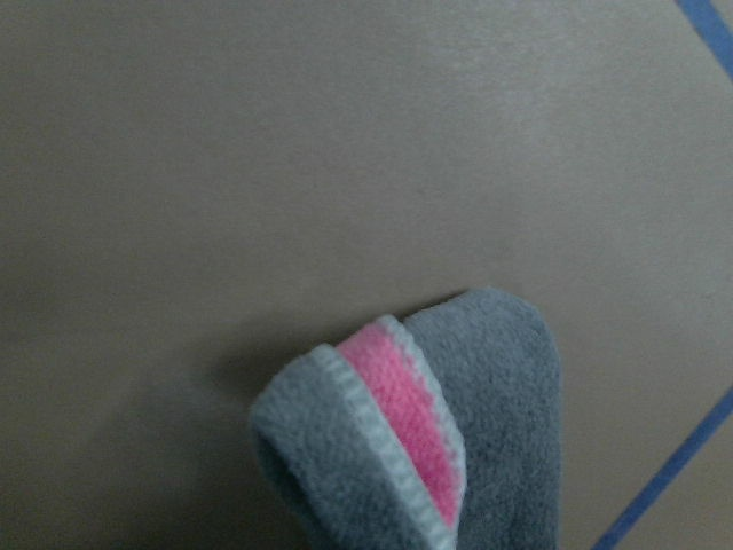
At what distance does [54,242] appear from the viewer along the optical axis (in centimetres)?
15.0

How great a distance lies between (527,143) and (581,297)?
2.38 inches

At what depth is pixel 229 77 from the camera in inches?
5.94

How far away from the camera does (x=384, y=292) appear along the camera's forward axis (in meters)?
0.176

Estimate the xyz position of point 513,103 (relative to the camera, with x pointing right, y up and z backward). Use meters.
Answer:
(0.047, 0.055, -0.172)

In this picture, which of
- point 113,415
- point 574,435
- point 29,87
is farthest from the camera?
point 574,435

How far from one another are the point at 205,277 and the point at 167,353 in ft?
0.087

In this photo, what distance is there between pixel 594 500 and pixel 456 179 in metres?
0.146

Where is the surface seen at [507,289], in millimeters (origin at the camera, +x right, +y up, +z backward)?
(49, -6, -186)

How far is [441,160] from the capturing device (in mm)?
171

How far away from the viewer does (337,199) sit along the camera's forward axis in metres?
0.166

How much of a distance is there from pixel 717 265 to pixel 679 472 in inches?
3.56

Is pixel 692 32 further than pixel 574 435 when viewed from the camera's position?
No

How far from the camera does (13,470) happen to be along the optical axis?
0.529 feet

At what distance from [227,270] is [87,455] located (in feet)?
0.239

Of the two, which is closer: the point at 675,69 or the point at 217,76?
the point at 217,76

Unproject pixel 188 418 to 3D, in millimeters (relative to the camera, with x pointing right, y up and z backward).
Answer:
(-58, -47, -170)

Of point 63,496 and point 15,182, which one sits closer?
point 15,182

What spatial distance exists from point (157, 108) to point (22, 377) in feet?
0.291

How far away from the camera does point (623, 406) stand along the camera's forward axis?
0.210 meters

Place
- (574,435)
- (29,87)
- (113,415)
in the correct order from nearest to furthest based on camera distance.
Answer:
(29,87)
(113,415)
(574,435)

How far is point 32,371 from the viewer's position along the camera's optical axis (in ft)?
0.512

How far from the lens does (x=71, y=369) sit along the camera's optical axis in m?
0.159
